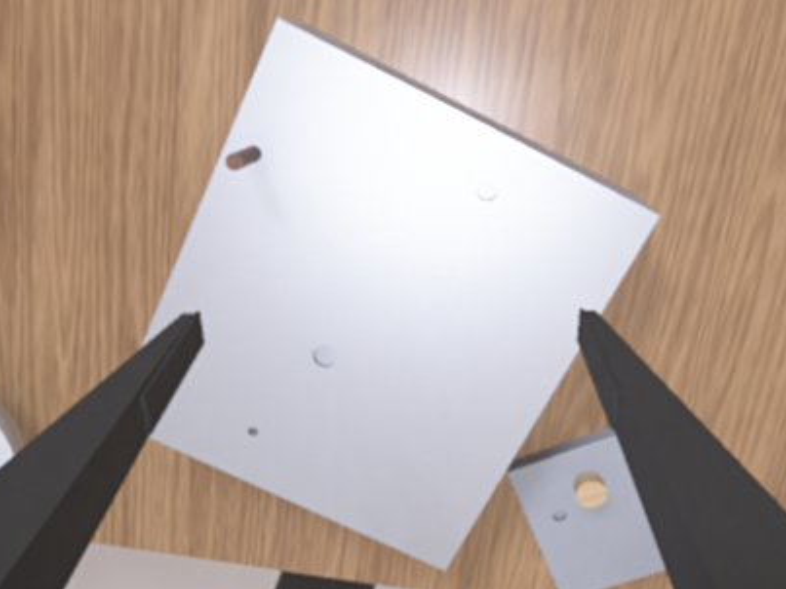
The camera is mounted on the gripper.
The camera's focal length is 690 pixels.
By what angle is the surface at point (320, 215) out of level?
Around 0 deg
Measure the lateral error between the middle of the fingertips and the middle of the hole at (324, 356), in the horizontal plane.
Around 0.07 m
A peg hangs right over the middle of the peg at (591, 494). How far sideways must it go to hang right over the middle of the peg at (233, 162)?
Around 0.22 m
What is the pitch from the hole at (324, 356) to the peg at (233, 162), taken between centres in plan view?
Around 0.09 m
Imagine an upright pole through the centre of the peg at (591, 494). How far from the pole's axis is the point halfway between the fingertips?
Around 0.16 m
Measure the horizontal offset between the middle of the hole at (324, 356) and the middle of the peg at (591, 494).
Around 0.15 m
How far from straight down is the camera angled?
Around 20 deg
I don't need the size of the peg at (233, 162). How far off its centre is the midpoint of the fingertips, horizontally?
Around 0.07 m
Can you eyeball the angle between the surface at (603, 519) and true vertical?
Around 90 deg
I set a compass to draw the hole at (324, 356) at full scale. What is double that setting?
Around 0.01 m
